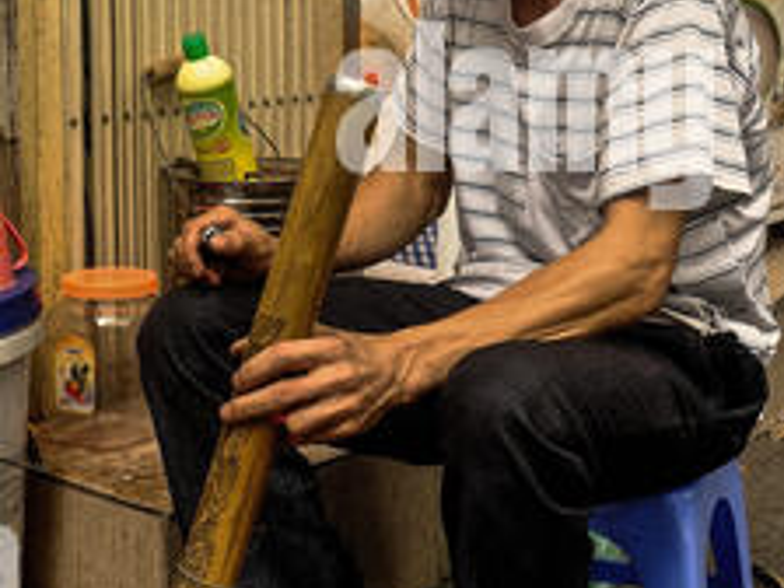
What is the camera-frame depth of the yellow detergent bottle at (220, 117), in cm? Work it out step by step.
Opposite edges: (191, 32), (232, 184)
Actual size parallel to the image plane ~ 30.3 cm
Apparent size = sqrt((232 - 191)**2 + (184 - 32)**2) = 157 px
Focal length ~ 1530 px
Distance = focal length * actual size / apparent size = 1530 * 30.3 / 157 = 295.3 cm
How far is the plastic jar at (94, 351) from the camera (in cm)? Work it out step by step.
Opposite edges: (112, 265), (82, 417)
Actual size parallel to the image plane ~ 29.0 cm
Apparent size = sqrt((112 - 82)**2 + (417 - 265)**2) = 155 px
Distance = focal length * actual size / apparent size = 1530 * 29.0 / 155 = 286.3 cm
